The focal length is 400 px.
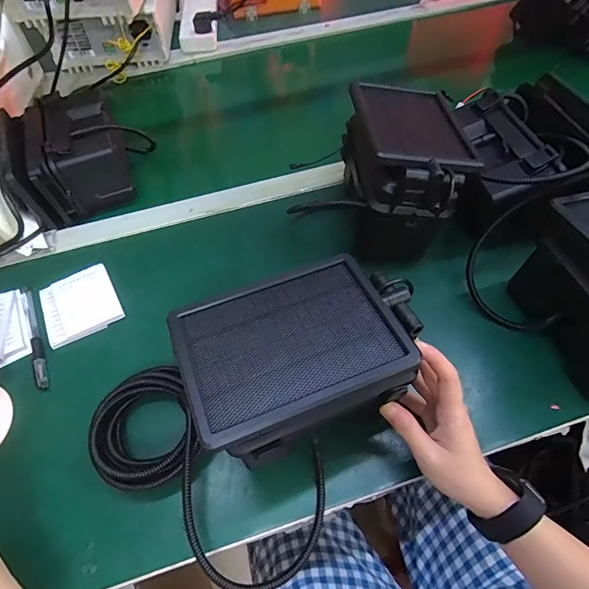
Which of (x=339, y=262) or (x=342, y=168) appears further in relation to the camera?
(x=342, y=168)

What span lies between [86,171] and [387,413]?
0.477m

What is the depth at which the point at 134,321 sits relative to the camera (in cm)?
47.7

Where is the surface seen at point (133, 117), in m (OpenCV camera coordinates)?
(-0.342, -0.376, 0.849)

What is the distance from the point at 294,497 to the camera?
0.375 meters

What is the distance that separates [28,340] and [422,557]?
564 mm

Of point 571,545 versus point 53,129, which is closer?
point 571,545

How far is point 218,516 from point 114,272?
32.2 cm

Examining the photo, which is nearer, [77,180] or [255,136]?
[77,180]

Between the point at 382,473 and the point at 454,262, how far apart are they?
27.6cm

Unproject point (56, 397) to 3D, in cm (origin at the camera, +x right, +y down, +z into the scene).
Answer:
(-25.7, 11.2, 42.6)

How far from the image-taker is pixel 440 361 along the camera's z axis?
0.331 metres

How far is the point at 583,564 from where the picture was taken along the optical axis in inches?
13.00

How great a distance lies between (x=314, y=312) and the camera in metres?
0.319

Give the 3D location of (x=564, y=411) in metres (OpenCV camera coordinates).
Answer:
(0.274, 0.118, 0.409)

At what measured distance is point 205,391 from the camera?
0.278 metres

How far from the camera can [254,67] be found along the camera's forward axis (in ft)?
4.645

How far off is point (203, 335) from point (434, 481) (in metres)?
0.232

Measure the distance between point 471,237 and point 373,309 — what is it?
25.8cm

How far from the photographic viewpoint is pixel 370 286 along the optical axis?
32.6 centimetres

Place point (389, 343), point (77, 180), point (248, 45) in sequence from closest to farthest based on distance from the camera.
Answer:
1. point (389, 343)
2. point (77, 180)
3. point (248, 45)

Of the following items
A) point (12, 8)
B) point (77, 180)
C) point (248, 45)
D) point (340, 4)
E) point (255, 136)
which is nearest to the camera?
point (77, 180)

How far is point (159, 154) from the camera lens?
0.909 m
